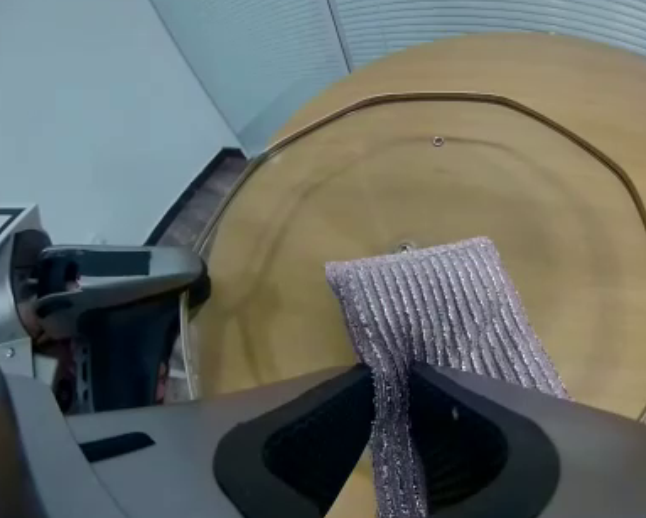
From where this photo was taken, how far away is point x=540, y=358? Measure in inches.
Around 3.5 in.
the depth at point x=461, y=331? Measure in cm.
It's about 10.0 cm away.
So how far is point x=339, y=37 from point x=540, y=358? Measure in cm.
My estimate is 99.9 cm.
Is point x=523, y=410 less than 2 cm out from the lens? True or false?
false
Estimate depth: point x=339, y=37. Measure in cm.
Roughly 69.5 cm from the viewpoint.
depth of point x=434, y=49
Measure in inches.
Estimated at 15.0 in.
